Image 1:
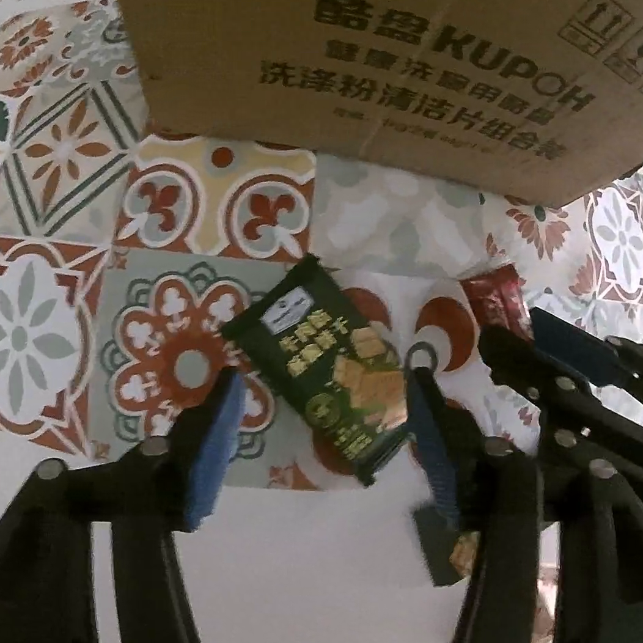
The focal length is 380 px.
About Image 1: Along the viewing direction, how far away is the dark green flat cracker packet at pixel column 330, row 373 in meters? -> about 0.145 m
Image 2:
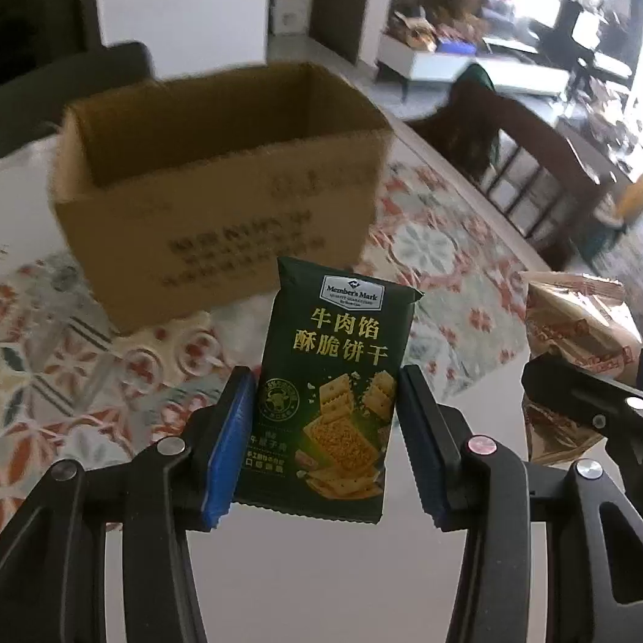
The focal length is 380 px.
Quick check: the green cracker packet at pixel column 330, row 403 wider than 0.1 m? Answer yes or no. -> no
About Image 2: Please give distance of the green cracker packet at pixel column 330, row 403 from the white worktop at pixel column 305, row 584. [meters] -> about 0.183 m
